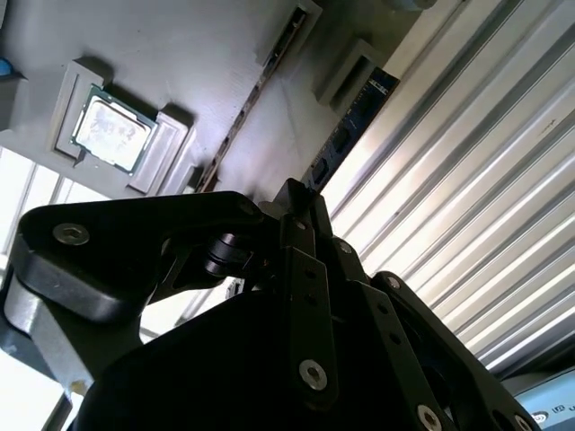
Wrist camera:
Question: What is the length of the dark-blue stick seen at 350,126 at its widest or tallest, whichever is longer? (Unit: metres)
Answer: ~0.052 m

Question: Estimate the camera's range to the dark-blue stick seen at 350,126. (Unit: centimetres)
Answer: ~13.2 cm

